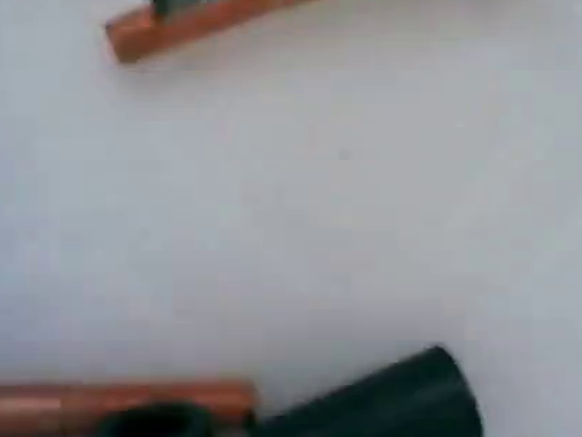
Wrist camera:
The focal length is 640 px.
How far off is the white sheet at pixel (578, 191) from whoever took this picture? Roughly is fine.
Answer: The white sheet at pixel (578, 191) sits about 24 centimeters away.
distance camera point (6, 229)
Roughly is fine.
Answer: About 24 centimeters.
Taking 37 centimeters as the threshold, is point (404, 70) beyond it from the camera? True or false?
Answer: False.
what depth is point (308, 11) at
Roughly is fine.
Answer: Roughly 24 centimeters from the viewpoint.
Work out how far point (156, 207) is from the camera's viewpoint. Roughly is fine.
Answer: 24 centimeters.
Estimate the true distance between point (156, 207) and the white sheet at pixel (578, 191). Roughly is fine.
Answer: About 16 centimeters apart.
